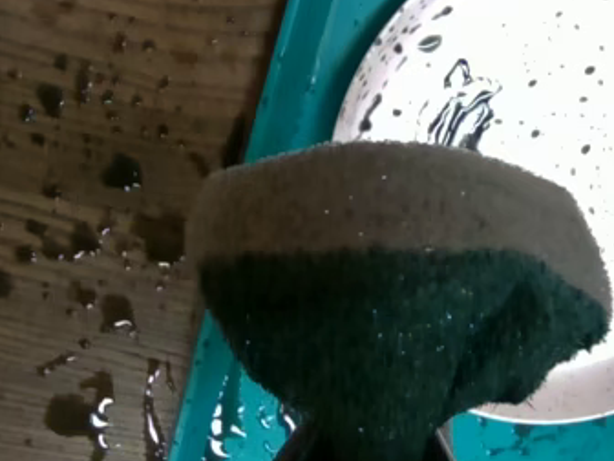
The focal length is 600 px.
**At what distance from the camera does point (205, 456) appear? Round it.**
Point (205, 456) sits about 0.25 m away.

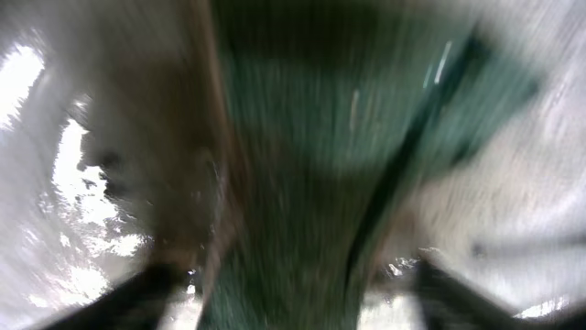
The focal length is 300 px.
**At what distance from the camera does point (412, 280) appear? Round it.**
Point (412, 280) sits about 0.09 m away.

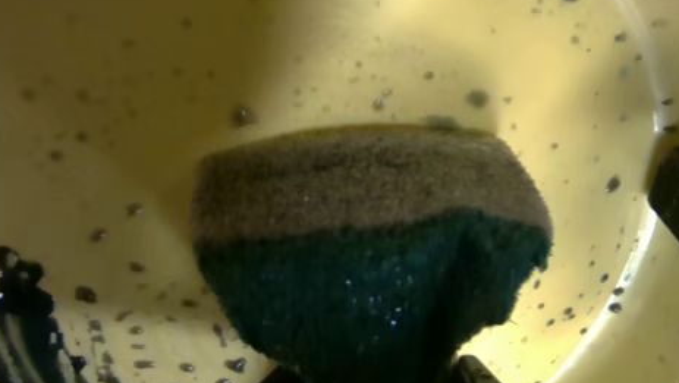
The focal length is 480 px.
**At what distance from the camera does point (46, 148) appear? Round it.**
Point (46, 148) sits about 0.07 m away.

